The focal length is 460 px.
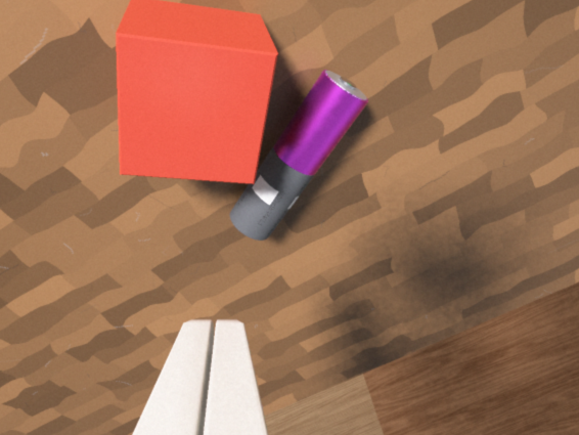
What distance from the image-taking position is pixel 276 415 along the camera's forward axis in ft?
4.915

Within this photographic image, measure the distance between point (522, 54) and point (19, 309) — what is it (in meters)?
0.231

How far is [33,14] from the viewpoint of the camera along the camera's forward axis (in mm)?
131

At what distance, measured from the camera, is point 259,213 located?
0.168 metres

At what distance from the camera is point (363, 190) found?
19.3 cm

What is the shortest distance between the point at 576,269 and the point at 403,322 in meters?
0.093

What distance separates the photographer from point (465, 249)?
0.225 metres

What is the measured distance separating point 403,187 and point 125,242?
0.119m

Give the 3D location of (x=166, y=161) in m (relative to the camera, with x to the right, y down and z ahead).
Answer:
(-0.034, -0.016, 0.125)

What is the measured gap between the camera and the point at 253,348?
24.5cm

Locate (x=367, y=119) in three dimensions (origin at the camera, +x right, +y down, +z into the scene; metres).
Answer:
(0.029, -0.037, 0.172)

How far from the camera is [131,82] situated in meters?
0.110

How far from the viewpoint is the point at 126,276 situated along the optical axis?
199mm

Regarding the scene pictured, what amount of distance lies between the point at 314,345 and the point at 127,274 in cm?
11.1
